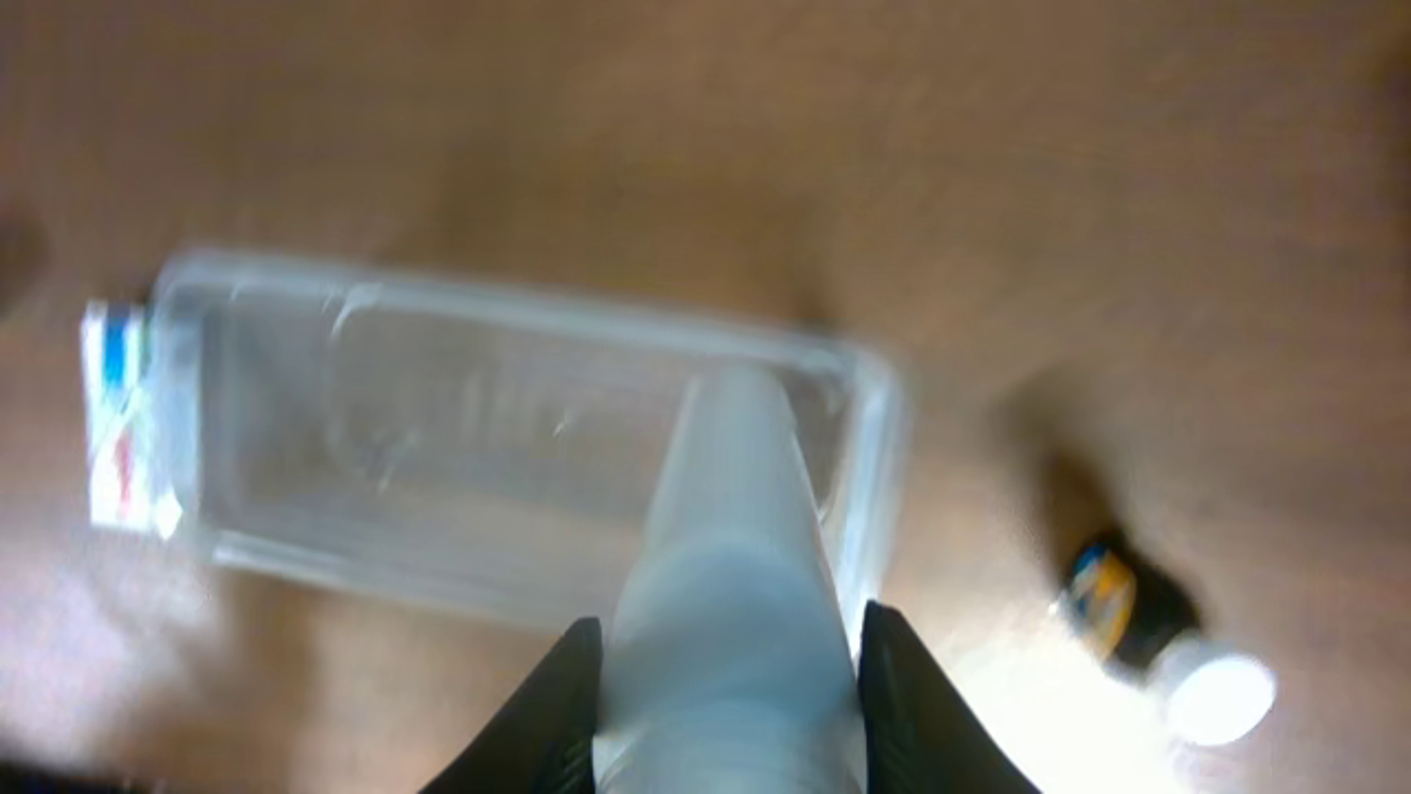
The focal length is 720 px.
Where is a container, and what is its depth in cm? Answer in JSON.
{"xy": [413, 422], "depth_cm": 40.7}
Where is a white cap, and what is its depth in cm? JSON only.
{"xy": [1213, 684], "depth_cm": 25.4}
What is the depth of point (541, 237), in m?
0.379
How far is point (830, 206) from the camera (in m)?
0.354
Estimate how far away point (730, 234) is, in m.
0.363
